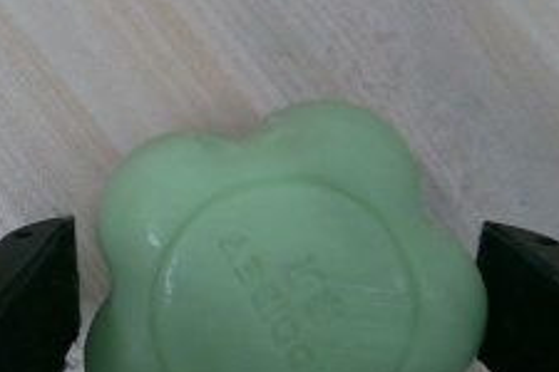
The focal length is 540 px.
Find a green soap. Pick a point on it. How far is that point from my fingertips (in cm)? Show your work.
Where the fingertips would meet: pixel (262, 239), depth ≈ 11.2 cm
Green soap: pixel (289, 318), depth ≈ 7.9 cm
Ahead = object depth - fingertip depth = 7.9 - 11.2 = -3.3 cm
Right of the fingertips ≈ 0.1 cm
Down from the fingertips ≈ 1.0 cm
Total distance = √(ahead² + right² + down²) = √((-3.3)² + 0.1² + 1.0²) = 3.4 cm
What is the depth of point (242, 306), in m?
0.079
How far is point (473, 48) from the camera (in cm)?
11.5
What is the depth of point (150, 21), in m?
0.113
